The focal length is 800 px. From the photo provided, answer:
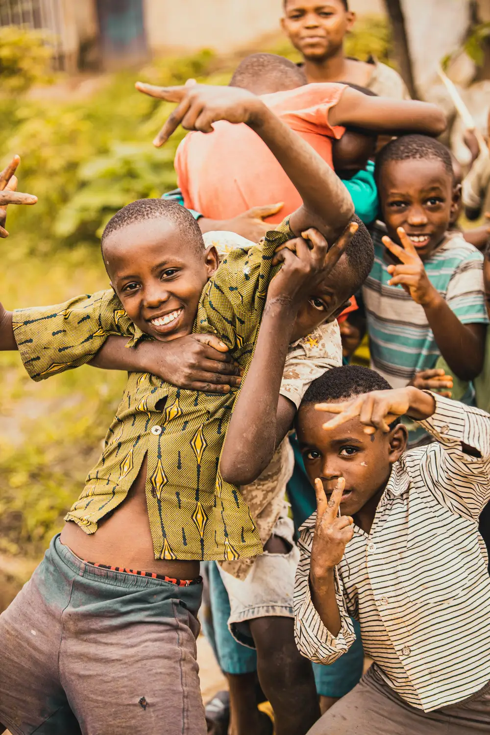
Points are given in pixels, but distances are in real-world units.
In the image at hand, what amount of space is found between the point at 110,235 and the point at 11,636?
41.6 inches

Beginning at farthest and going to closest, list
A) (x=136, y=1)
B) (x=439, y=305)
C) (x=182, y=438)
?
(x=136, y=1) → (x=439, y=305) → (x=182, y=438)

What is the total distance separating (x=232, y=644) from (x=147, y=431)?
1080mm

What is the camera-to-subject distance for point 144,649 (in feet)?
6.35

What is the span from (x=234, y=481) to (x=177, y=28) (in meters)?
8.76

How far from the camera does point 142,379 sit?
7.20 ft

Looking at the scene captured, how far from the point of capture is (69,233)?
23.5 feet

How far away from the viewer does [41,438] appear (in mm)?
5254

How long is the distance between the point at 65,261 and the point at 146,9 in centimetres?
441

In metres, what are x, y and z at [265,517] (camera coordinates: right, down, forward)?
(0.06, 0.45, 2.39)

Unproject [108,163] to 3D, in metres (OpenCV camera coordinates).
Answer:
(-1.17, -1.74, 6.80)

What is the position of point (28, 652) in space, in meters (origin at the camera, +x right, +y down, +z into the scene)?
(-0.54, 0.72, 2.00)

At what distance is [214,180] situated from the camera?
8.27 ft

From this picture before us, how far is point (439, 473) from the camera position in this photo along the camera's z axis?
2184 mm

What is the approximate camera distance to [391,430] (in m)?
2.25

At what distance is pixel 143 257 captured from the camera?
2.02m

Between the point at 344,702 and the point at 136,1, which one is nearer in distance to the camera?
the point at 344,702

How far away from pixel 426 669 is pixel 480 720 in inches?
7.9

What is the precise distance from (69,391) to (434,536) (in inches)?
159

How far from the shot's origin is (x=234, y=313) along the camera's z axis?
79.1 inches

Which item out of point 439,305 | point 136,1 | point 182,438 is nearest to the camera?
point 182,438

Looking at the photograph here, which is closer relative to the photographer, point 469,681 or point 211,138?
point 469,681
